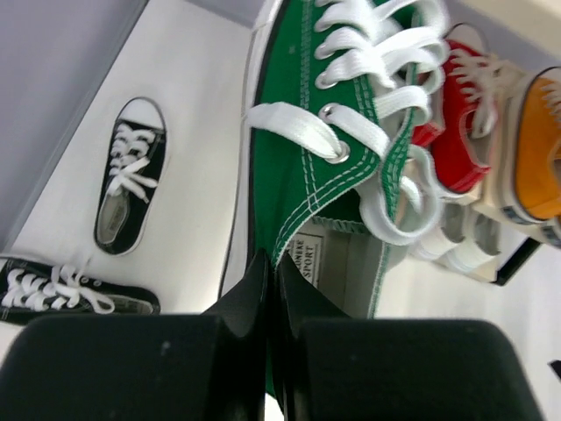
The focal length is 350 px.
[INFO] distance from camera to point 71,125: 21.7 inches
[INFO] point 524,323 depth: 25.7 inches
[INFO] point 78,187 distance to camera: 20.6 inches
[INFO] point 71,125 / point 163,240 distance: 9.5 inches
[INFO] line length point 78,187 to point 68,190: 0.6 inches
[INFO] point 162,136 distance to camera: 21.2 inches
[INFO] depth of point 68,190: 20.5 inches
